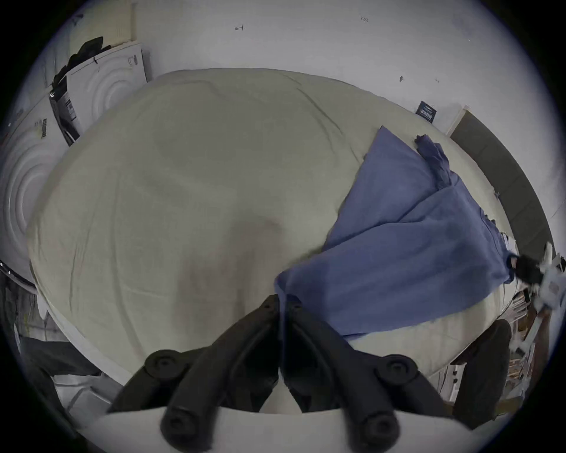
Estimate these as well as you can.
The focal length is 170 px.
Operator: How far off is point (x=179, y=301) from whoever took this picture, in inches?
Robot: around 4.3 inches
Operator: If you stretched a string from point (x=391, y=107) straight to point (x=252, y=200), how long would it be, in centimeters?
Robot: around 86.8 centimeters
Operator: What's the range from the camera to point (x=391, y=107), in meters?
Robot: around 0.550 meters
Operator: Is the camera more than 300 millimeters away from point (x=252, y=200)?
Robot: no
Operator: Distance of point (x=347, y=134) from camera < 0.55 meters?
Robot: yes
